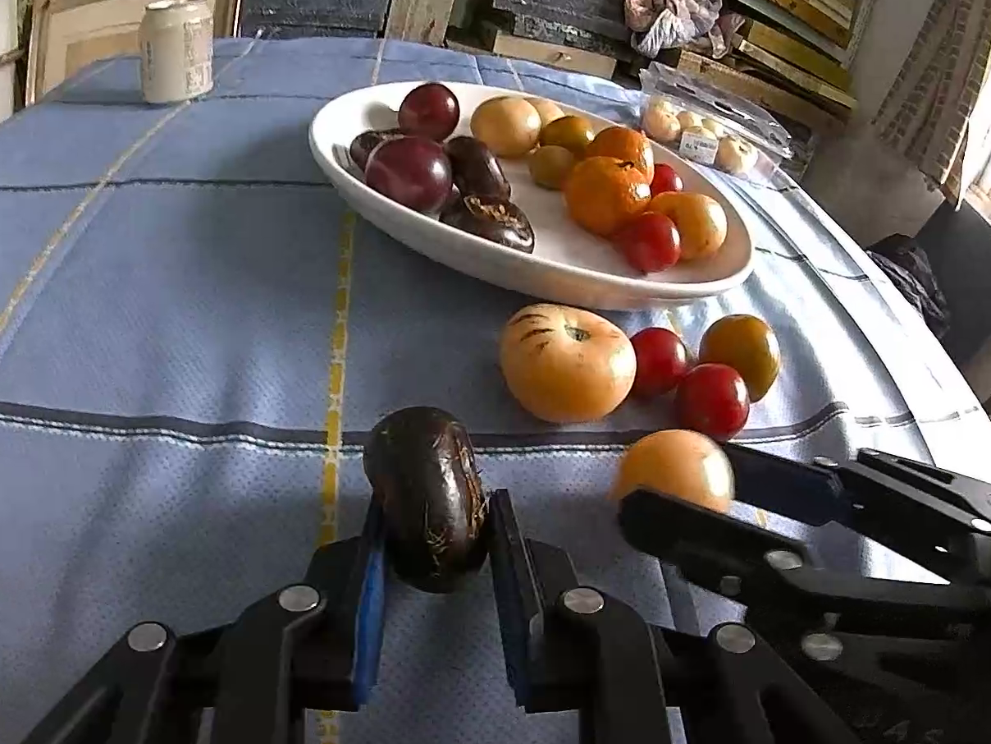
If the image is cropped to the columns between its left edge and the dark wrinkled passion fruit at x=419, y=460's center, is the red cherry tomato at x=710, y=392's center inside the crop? No.
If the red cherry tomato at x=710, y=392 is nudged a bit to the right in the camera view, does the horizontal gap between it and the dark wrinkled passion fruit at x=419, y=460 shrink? No.
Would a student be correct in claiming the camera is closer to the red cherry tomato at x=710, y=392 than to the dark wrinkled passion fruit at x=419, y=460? No.
